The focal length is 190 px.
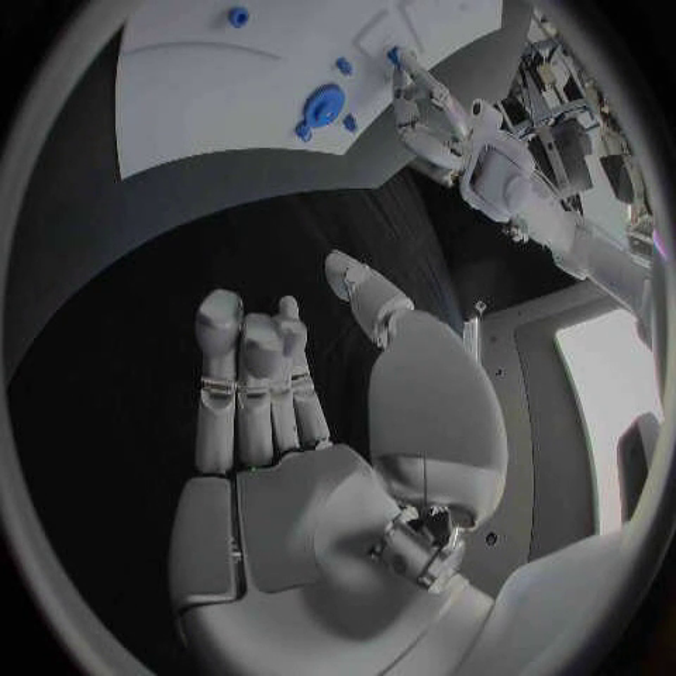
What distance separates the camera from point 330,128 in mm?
247

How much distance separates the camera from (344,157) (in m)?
0.372

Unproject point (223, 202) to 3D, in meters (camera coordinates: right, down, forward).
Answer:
(-0.183, -0.182, 0.258)

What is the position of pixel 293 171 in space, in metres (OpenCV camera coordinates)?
(-0.076, -0.262, 0.316)

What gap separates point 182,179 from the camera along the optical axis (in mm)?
156

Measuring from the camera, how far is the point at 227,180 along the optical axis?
0.726 feet

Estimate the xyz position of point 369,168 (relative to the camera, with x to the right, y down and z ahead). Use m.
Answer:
(0.122, -0.438, 0.516)

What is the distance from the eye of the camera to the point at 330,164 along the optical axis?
370 millimetres

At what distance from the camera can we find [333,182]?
47.6cm

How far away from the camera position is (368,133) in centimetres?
31.7

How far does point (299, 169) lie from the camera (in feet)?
1.059

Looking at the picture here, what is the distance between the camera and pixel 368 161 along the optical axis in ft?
1.515
